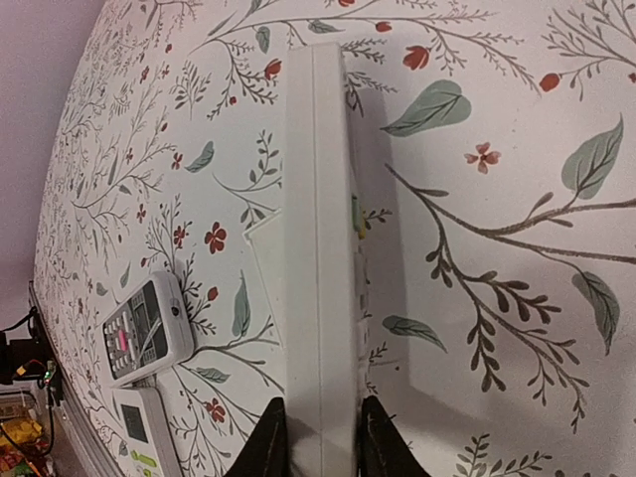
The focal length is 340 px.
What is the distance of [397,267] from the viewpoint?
0.117 meters

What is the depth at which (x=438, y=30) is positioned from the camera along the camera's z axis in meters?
0.112

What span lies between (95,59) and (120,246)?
0.356m

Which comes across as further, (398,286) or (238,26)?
(238,26)

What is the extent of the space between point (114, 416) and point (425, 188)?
1.069ft

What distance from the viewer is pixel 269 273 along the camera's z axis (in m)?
0.149

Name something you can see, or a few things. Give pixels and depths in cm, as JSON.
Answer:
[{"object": "white remote", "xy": [318, 199], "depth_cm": 8.8}]

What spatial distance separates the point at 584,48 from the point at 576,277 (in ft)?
0.262

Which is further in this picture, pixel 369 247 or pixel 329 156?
pixel 369 247

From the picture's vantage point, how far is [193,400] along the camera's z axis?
6.96 inches

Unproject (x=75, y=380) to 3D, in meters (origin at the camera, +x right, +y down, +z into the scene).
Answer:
(-0.308, 0.181, 0.324)

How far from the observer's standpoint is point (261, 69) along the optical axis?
0.165 metres

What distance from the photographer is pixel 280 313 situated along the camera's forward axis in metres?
0.144

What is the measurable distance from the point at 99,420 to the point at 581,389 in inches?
15.94

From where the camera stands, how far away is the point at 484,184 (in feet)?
0.333

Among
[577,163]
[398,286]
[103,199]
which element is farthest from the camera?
[103,199]

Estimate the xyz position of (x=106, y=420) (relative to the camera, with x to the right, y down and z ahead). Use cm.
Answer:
(-21.6, 18.7, 26.2)

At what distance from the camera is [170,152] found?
8.16 inches
